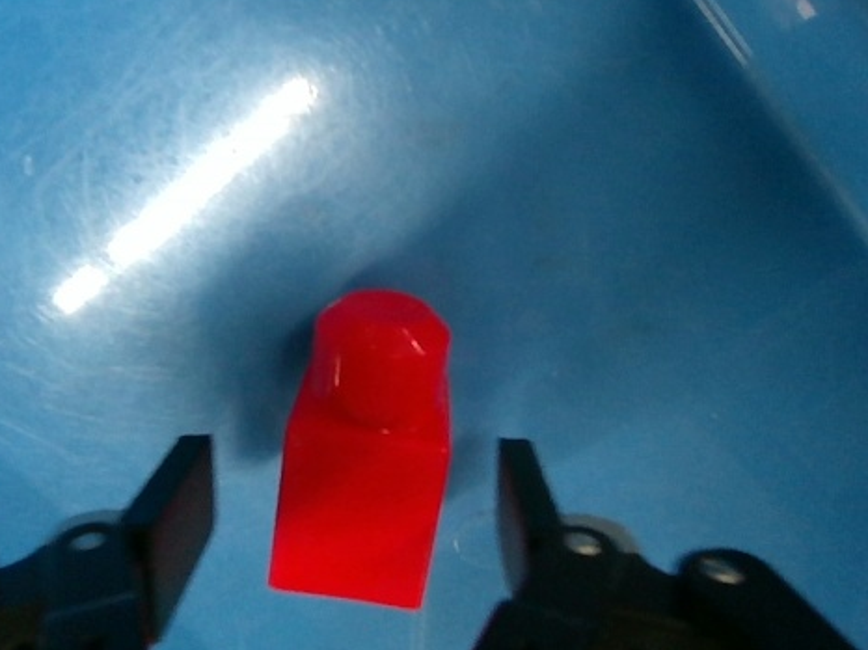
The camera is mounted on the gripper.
The width across the red block works out to 31 mm.
The length of the red block is about 61 mm.
The estimated distance from the red block near (362,462) to the blue tray near (636,53) is 96 mm.
